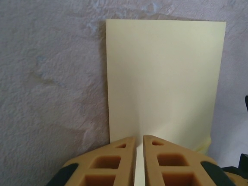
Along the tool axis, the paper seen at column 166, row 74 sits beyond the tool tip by 1.9 centimeters.
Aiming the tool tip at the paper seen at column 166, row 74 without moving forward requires 1.6 centimeters right and 3.3 centimeters up.
